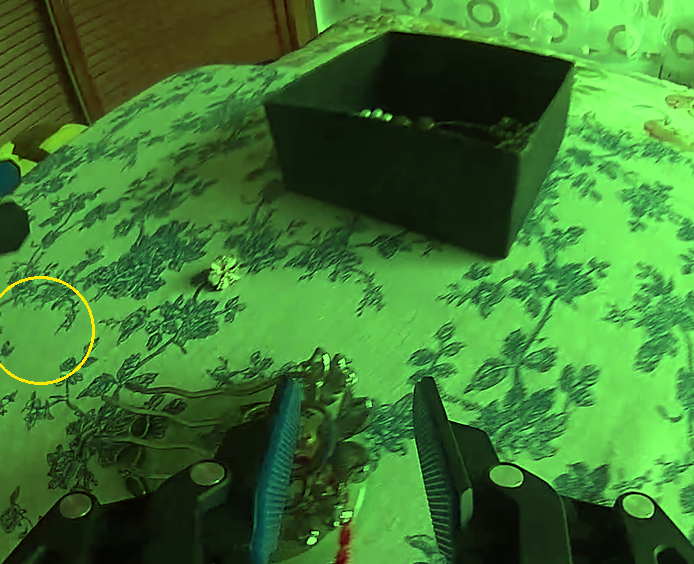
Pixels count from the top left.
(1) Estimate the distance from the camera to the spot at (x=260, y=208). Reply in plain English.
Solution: The camera's distance to the spot at (x=260, y=208) comes out to 9.3 inches.
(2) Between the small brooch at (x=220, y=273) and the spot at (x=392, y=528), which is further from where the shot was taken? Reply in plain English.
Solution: Of the spot at (x=392, y=528) and the small brooch at (x=220, y=273), the one sitting further away is the small brooch at (x=220, y=273).
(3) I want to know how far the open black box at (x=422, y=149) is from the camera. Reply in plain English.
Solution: From where the picture was taken, the open black box at (x=422, y=149) is about 6.7 inches away.
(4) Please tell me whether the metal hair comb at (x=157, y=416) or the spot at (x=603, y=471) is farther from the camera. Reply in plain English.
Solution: Comparing how far the metal hair comb at (x=157, y=416) and the spot at (x=603, y=471) are from the camera, the farther is the metal hair comb at (x=157, y=416).
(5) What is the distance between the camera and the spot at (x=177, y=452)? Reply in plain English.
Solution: In camera coordinates, the spot at (x=177, y=452) has a depth of 5.7 inches.
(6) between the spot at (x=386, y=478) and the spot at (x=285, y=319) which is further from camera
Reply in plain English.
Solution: As for the spot at (x=386, y=478) and the spot at (x=285, y=319), the farther away is the spot at (x=285, y=319).
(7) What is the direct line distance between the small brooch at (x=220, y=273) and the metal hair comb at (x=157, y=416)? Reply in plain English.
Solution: From the small brooch at (x=220, y=273) to the metal hair comb at (x=157, y=416) it is 2.7 inches.
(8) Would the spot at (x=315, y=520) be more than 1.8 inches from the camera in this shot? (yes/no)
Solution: Yes.
